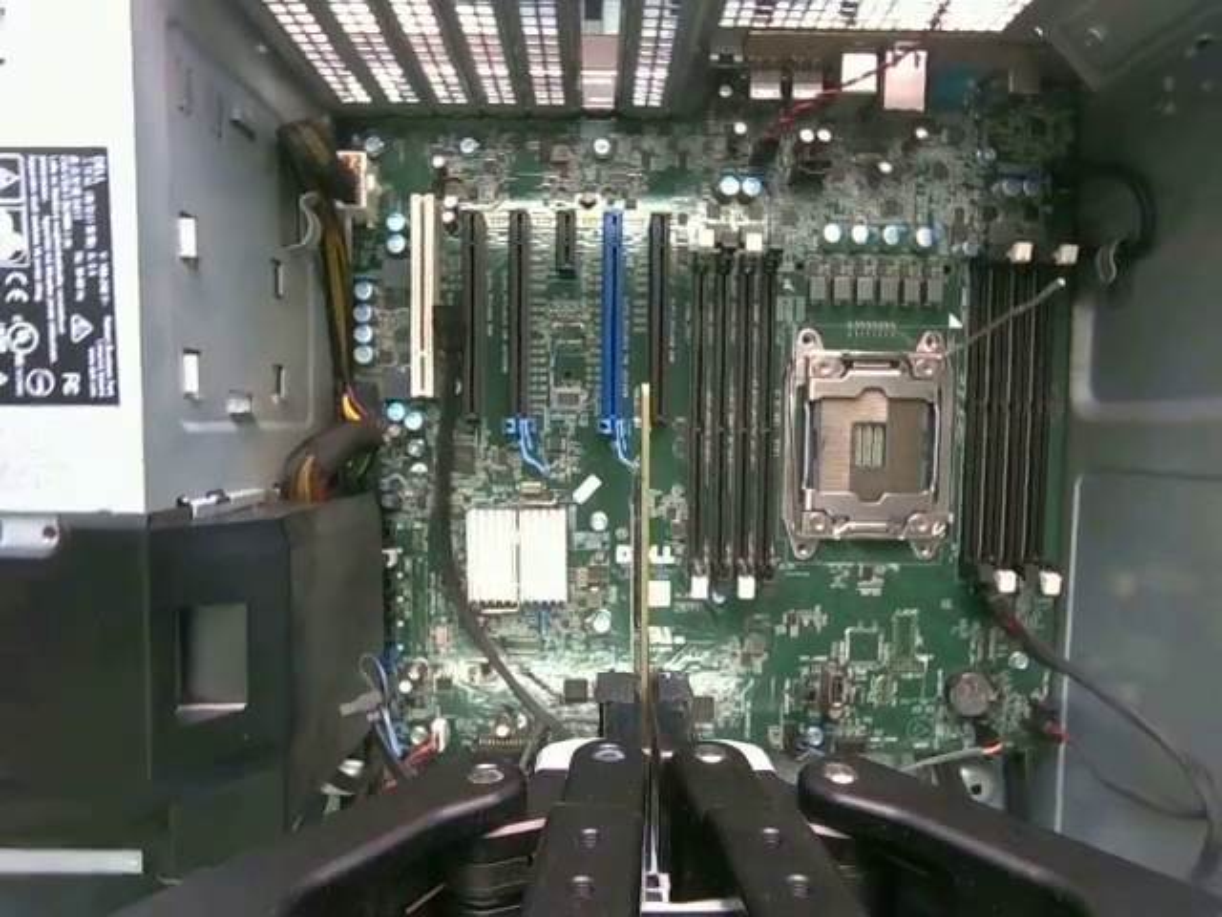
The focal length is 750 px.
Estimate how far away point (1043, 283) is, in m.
0.334
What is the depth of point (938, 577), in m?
0.346
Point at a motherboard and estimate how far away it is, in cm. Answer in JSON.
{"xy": [728, 310], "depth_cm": 33.4}
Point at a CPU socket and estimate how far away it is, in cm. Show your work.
Pixel: (867, 411)
Edges: (867, 538), (870, 351)
Span in pixels = √((870 - 867)² + (538 - 351)²) = 187 px
Physical span ≈ 8.4 cm
Depth = focal length · physical span / span in pixels = 750 · 8.4 / 187 = 33.7 cm
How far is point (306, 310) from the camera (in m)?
0.302
